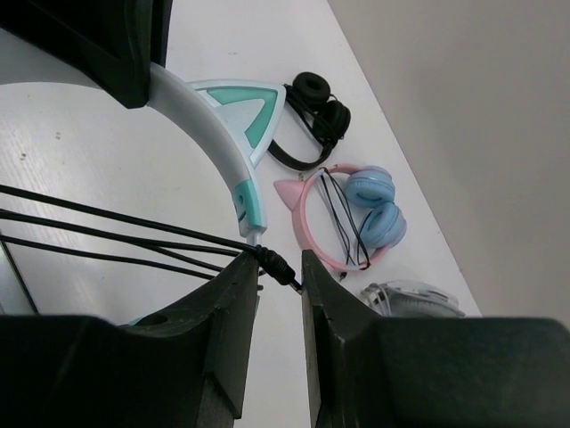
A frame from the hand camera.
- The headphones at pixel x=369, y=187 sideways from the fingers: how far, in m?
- Right 0.128 meters
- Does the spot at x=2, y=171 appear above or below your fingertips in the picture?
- Above
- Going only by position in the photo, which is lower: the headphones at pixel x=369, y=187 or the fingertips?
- The fingertips
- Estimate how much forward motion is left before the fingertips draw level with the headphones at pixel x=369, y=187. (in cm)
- 31.8 centimeters
